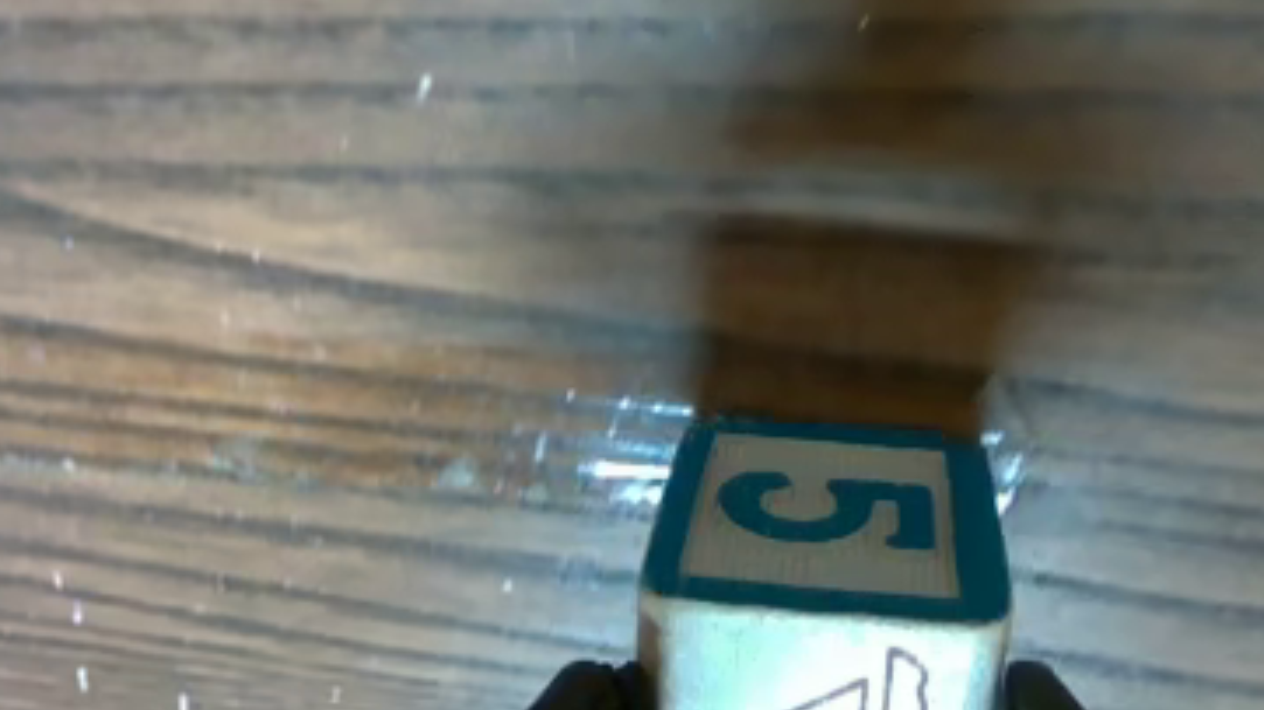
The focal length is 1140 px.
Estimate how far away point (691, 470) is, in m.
0.105
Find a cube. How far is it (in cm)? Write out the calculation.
Pixel: (824, 575)
Endpoints: (640, 634), (999, 670)
Size in the image = √((999 - 640)² + (670 - 634)²) = 361 px
Actual size ≈ 2.8 cm
Depth = focal length · actual size / size in the image = 1140 · 2.8 / 361 = 8.8 cm
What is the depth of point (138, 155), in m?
0.110
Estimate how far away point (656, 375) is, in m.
0.115
